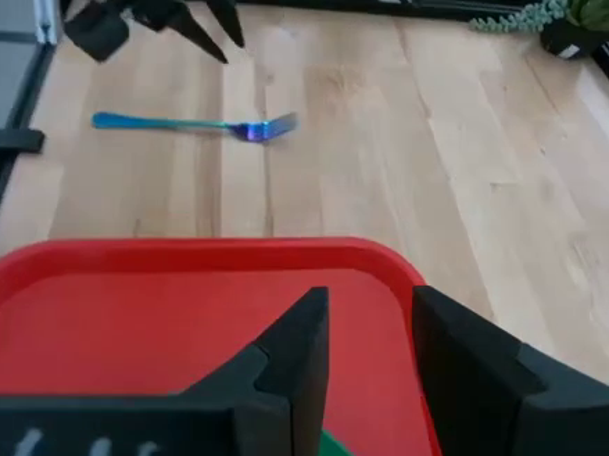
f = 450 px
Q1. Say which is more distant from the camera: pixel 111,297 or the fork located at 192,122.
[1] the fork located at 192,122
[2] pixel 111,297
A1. [1] the fork located at 192,122

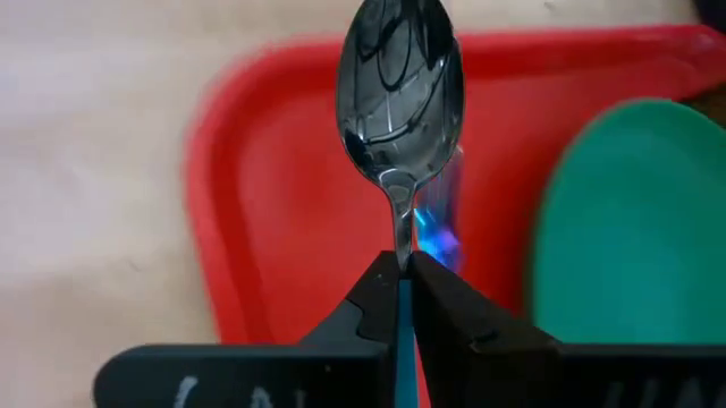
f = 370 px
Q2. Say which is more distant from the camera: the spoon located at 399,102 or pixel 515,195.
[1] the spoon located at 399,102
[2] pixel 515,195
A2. [2] pixel 515,195

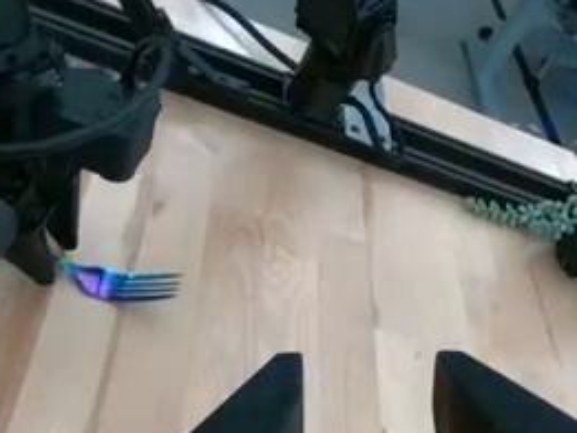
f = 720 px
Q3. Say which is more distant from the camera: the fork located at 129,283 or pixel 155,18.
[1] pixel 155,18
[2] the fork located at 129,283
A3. [1] pixel 155,18

